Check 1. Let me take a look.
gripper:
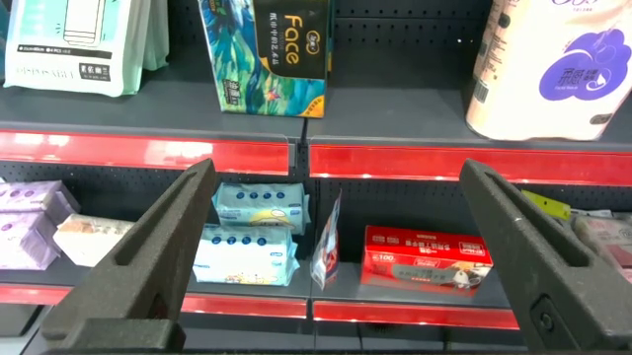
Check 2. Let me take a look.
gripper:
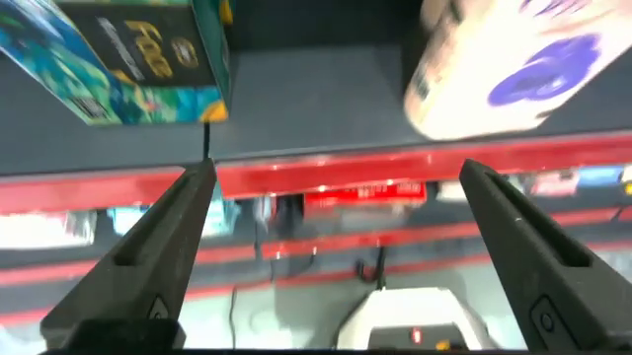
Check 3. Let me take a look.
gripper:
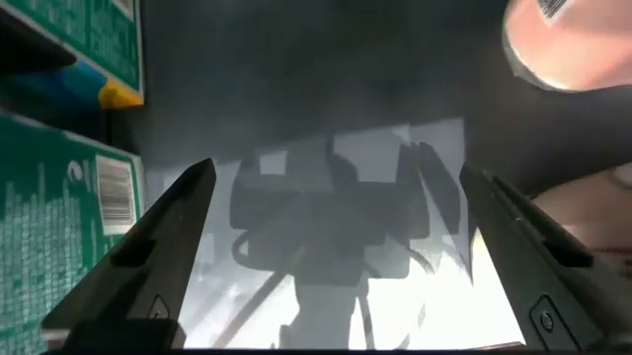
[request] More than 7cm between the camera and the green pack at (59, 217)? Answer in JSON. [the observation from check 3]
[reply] {"result": true}
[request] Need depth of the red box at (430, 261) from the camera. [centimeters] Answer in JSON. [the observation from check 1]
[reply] {"result_cm": 62.5}
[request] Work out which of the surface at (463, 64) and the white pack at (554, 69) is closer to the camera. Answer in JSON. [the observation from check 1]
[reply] {"result": "white pack at (554, 69)"}
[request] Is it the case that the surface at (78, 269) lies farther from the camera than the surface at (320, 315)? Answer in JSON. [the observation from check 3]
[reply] {"result": false}
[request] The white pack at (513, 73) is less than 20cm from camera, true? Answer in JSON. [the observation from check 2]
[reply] {"result": false}
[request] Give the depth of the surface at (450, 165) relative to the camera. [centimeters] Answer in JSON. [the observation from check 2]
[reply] {"result_cm": 35.0}
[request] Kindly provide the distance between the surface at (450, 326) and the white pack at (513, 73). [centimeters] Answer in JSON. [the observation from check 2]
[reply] {"result_cm": 96.9}
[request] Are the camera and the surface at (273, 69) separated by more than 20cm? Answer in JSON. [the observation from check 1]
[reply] {"result": true}
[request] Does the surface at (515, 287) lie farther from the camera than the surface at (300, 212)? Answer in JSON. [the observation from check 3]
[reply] {"result": false}
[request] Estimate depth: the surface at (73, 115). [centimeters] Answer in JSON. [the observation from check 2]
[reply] {"result_cm": 32.5}
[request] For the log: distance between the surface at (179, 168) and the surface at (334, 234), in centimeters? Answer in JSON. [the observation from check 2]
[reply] {"result_cm": 44.7}
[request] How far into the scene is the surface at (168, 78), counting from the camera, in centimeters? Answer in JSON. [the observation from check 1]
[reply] {"result_cm": 50.9}
